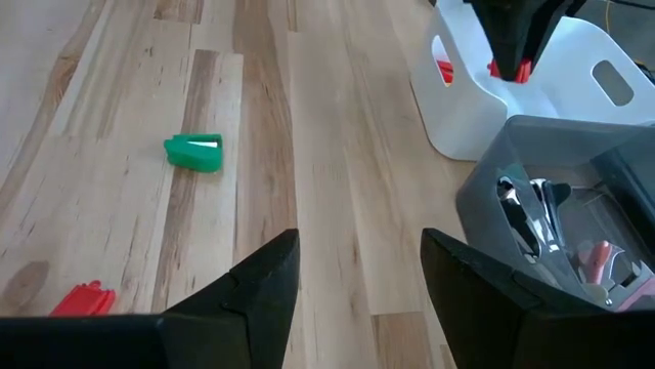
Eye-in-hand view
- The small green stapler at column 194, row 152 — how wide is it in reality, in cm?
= 2.6
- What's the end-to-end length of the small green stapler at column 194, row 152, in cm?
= 3.8
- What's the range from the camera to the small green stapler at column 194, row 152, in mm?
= 232
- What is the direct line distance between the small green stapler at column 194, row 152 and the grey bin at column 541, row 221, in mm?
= 226
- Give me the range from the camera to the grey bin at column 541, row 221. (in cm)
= 18.9
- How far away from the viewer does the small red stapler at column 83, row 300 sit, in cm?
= 16.9
